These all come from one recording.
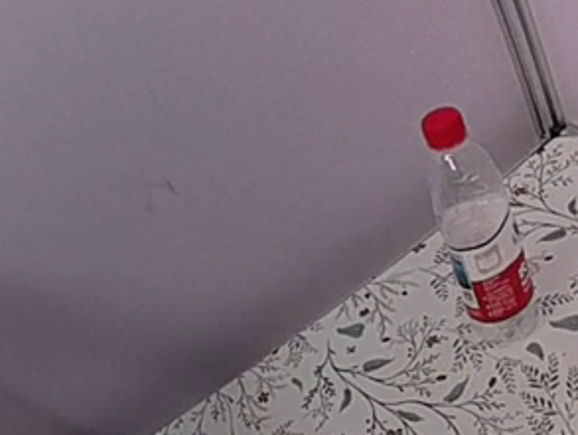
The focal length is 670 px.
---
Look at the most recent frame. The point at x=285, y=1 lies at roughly 65.1 cm from the camera.
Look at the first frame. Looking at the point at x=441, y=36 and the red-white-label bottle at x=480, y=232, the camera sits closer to the red-white-label bottle at x=480, y=232.
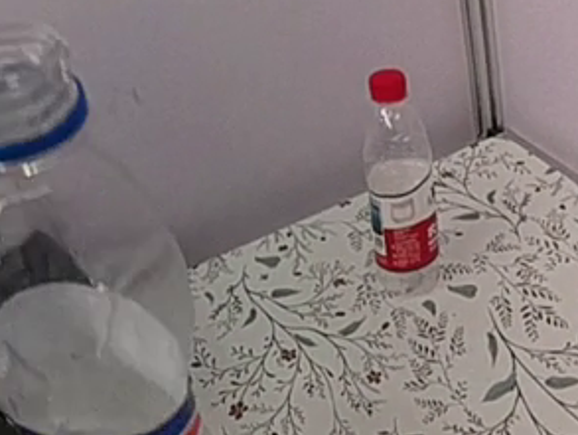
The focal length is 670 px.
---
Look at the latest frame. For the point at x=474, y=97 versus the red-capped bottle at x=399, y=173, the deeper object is the point at x=474, y=97.
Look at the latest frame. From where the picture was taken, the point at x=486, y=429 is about 51.6 cm away.
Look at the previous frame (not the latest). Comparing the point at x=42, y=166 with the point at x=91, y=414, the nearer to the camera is the point at x=42, y=166.
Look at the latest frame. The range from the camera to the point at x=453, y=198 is 77.5 cm.
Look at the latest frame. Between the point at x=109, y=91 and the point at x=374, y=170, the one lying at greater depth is the point at x=109, y=91.
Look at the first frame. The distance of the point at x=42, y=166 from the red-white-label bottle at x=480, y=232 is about 40.4 cm.
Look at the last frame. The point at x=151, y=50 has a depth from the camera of 70.4 cm.
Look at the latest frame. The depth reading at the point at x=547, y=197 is 73.5 cm.
